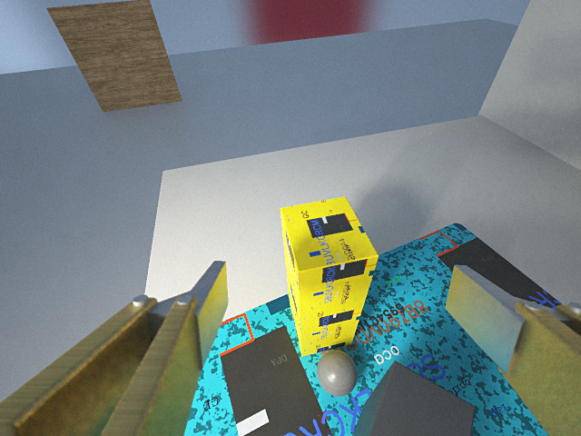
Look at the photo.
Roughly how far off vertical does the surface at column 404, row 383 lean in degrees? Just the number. 90
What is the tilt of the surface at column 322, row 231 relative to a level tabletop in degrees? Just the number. 0
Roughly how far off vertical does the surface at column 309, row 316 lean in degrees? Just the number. 0
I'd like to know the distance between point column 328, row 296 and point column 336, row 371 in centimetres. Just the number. 9
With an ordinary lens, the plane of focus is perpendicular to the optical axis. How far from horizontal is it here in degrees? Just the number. 45
